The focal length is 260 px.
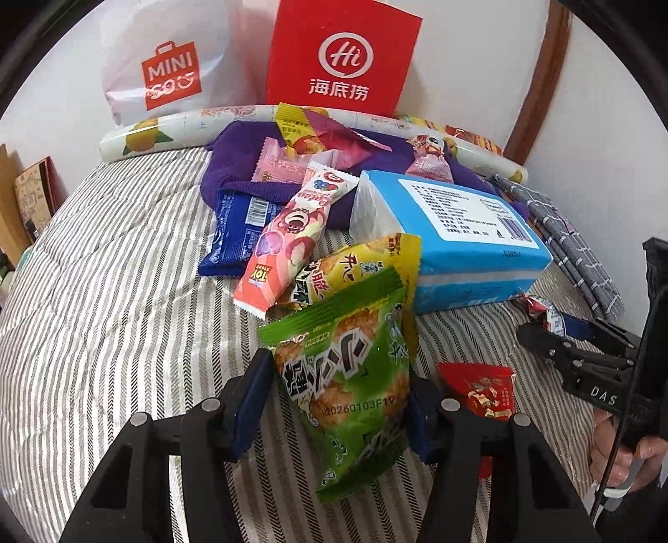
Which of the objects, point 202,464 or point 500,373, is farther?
point 500,373

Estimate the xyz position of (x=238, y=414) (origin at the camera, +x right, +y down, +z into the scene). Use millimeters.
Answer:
(-29, 39, 71)

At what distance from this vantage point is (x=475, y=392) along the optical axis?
0.352ft

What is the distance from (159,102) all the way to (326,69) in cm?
25.4

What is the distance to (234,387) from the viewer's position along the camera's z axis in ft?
0.276

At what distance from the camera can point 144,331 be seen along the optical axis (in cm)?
12.0

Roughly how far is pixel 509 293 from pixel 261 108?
1.199ft

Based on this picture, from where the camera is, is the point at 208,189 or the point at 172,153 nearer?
the point at 208,189

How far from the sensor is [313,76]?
0.295 m

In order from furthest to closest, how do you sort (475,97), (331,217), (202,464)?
(475,97) → (331,217) → (202,464)

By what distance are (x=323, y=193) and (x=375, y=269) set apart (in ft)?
0.250

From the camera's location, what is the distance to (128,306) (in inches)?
5.00

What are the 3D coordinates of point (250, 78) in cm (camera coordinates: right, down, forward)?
(-12.6, -33.8, 29.1)

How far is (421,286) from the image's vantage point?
0.134m

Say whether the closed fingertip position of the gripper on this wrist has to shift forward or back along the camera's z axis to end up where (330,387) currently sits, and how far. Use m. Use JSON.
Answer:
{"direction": "back", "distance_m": 0.047}

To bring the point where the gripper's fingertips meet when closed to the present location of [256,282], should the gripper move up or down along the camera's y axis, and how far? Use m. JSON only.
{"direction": "up", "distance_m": 0.039}

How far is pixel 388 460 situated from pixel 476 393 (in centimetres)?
5.8

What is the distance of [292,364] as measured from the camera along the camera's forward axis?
0.314ft

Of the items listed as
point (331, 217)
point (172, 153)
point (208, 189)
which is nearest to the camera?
point (208, 189)

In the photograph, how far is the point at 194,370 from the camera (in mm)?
113

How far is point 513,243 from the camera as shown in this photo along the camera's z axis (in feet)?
0.465

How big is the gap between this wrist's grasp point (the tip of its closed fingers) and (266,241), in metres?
0.071

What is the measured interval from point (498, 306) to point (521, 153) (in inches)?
27.30

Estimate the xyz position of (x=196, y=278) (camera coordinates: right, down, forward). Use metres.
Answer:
(-0.087, -0.008, 0.151)

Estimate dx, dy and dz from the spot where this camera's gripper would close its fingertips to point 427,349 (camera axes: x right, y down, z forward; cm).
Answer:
(5.9, 0.1, 1.3)

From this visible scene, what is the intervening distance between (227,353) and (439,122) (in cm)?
66.2
